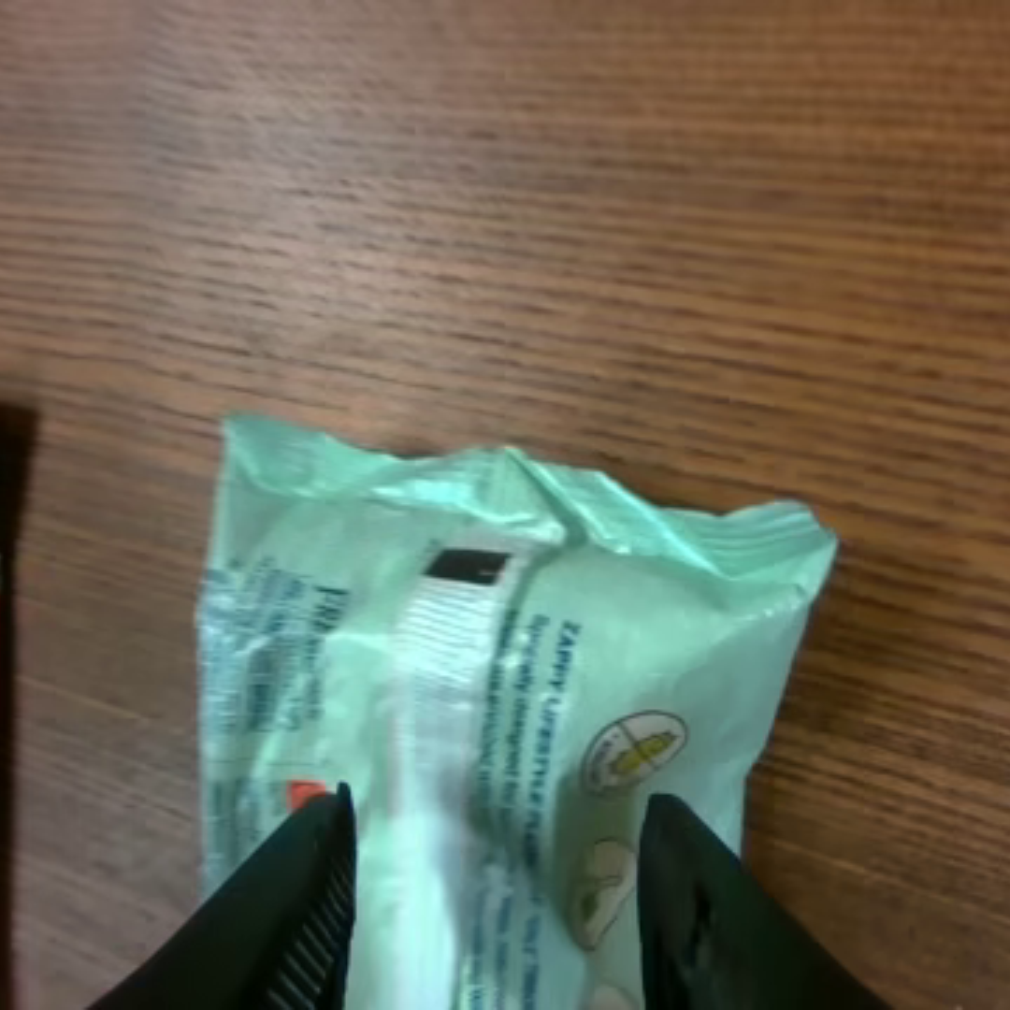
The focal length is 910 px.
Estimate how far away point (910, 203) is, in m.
0.116
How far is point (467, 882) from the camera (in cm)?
10.2
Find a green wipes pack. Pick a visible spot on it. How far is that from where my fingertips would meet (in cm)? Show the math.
Where the fingertips would meet: pixel (494, 837), depth ~ 9.5 cm
Green wipes pack: pixel (500, 641), depth ~ 9.8 cm
Ahead = object depth - fingertip depth = 9.8 - 9.5 = 0.3 cm
Right of the fingertips ~ 0.1 cm
Down from the fingertips ~ -2.0 cm
Straight-line distance = sqrt(ahead**2 + right**2 + down**2) = sqrt(0.3**2 + 0.1**2 + (-2.0)**2) = 2.0 cm
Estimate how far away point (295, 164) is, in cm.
14.6
